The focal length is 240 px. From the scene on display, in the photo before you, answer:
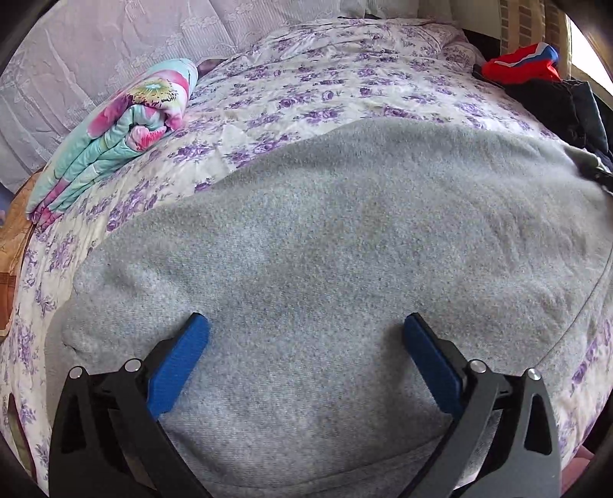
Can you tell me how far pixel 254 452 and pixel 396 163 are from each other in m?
0.19

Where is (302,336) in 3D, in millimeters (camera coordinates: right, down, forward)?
(-1, 39, 105)

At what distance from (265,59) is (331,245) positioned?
25.10 inches

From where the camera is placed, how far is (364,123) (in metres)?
0.17

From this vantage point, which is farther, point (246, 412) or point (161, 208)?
point (161, 208)

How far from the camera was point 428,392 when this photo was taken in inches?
3.11

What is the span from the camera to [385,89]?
0.29 metres

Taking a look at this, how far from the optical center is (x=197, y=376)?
3.73 inches

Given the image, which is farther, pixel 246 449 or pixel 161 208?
pixel 161 208

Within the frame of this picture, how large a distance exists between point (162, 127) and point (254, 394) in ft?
1.27

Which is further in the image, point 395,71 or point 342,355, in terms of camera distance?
point 395,71

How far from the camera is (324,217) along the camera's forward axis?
0.437 ft

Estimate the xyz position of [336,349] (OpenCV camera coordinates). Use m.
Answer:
(0.014, 0.044, 0.100)

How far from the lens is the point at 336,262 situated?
12.1 cm

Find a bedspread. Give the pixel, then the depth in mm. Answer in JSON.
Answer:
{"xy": [307, 88], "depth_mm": 334}

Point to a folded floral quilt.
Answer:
[115,130]

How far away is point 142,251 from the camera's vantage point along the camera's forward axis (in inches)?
4.05

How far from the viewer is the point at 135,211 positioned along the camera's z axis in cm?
19.2

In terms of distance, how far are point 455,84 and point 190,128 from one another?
52.5 centimetres
